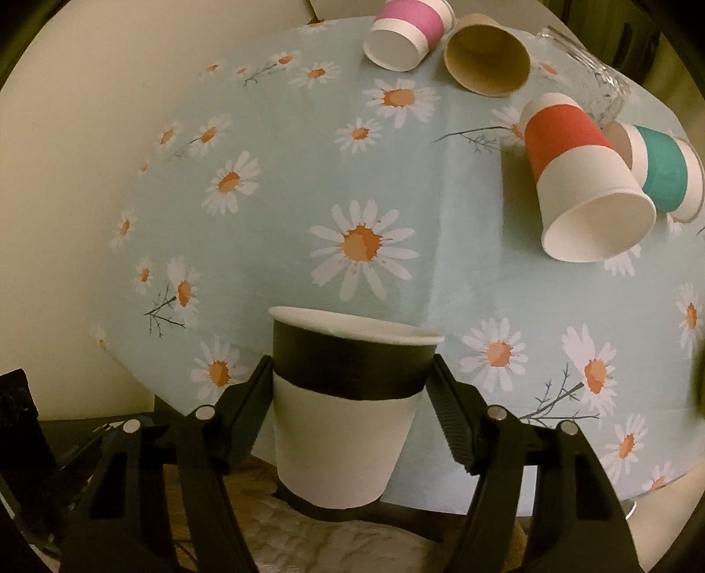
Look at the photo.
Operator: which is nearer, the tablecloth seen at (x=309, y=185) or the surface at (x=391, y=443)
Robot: the surface at (x=391, y=443)
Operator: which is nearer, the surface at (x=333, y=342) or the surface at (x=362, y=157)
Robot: the surface at (x=333, y=342)
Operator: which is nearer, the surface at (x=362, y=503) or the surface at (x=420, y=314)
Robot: the surface at (x=362, y=503)
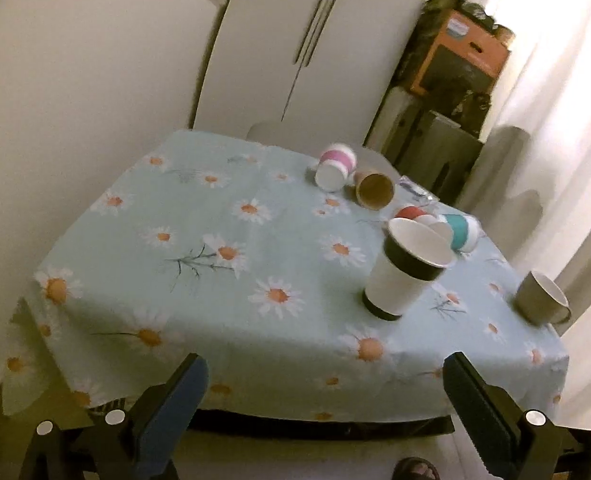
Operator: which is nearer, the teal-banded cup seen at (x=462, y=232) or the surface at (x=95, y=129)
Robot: the teal-banded cup seen at (x=462, y=232)
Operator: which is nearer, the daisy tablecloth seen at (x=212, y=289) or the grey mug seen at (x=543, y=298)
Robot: the daisy tablecloth
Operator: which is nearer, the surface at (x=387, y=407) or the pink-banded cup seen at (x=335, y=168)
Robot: the surface at (x=387, y=407)
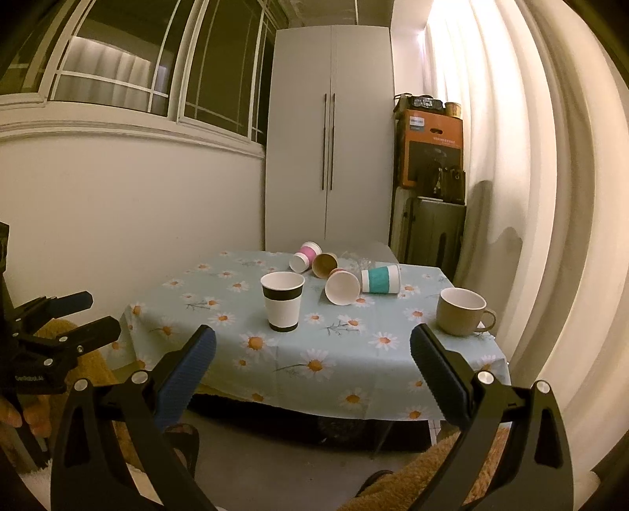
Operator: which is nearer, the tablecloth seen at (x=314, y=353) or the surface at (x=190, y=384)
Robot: the surface at (x=190, y=384)
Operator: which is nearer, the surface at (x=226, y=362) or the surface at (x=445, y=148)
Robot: the surface at (x=226, y=362)
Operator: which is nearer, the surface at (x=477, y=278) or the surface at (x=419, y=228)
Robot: the surface at (x=477, y=278)
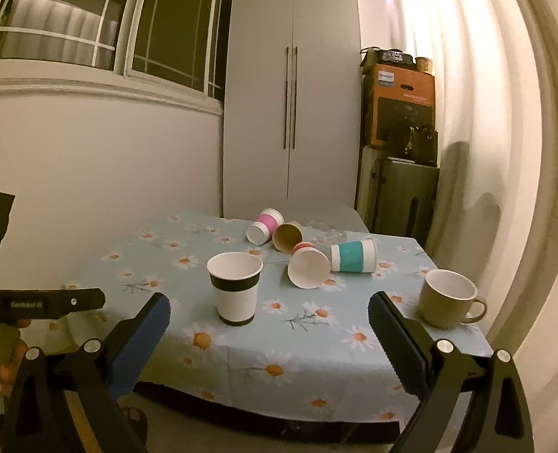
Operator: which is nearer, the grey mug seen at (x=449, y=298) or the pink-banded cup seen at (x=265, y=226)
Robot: the grey mug
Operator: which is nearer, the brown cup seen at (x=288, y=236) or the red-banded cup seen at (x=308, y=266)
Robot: the red-banded cup
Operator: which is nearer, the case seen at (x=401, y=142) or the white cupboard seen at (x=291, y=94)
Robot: the case
